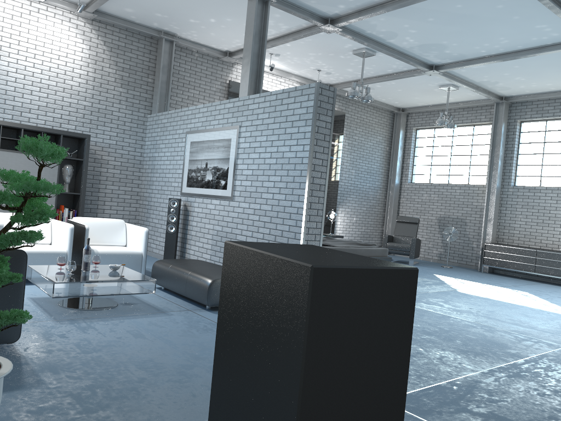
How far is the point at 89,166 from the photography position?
8.30 m

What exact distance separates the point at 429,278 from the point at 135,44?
6.78 metres

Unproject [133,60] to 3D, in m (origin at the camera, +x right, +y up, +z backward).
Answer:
(-2.62, 2.68, -8.66)

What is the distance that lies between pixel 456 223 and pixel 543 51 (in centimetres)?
516

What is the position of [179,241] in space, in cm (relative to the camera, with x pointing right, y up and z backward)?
(-159, -49, -766)

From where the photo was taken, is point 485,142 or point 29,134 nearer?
point 29,134

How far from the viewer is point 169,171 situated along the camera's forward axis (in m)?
8.10

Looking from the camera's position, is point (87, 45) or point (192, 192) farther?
point (87, 45)

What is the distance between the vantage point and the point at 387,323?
575 mm

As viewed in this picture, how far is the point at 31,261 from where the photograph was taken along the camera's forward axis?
17.0 feet

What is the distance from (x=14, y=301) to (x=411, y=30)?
6.77 metres

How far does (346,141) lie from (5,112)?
299 inches

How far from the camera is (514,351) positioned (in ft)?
14.1

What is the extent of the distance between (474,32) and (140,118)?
5.78 metres

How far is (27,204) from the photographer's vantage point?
2540 millimetres

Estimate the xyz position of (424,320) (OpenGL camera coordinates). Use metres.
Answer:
(1.56, -1.19, -5.26)

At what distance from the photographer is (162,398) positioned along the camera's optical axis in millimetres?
2635

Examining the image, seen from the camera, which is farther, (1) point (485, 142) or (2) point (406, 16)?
(1) point (485, 142)

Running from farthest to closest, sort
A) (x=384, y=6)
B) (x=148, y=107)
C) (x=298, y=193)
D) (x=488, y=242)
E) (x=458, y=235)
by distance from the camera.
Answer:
(x=458, y=235) > (x=488, y=242) > (x=148, y=107) > (x=384, y=6) > (x=298, y=193)

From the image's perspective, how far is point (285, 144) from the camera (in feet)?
19.0

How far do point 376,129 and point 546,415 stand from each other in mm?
10636

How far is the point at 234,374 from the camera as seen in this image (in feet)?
2.17

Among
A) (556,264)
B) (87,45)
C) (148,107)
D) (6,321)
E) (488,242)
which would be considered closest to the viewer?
(6,321)
